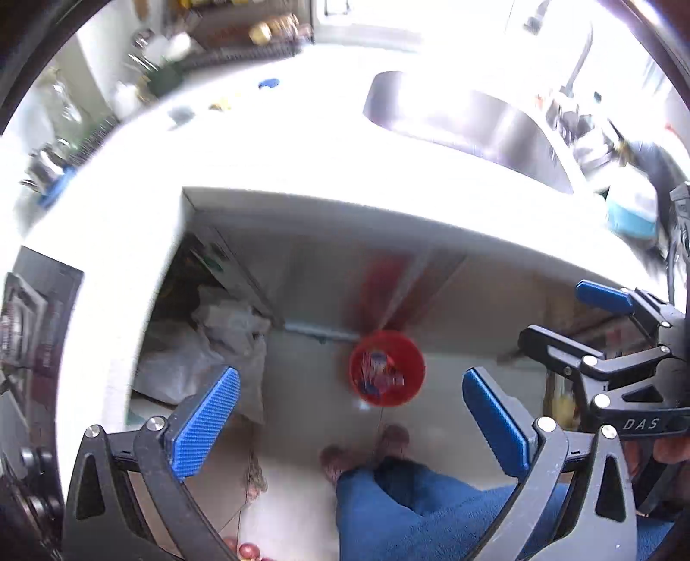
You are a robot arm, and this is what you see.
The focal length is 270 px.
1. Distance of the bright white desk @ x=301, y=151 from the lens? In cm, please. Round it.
27 cm.
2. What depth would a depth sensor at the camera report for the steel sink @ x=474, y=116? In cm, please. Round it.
49 cm.
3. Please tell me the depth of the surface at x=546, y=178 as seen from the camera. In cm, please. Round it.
37 cm.
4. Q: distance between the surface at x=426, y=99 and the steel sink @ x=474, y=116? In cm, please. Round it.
13 cm.
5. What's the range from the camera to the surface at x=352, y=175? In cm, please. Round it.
25 cm.
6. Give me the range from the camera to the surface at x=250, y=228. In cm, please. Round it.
34 cm.
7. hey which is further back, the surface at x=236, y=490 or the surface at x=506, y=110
The surface at x=236, y=490.
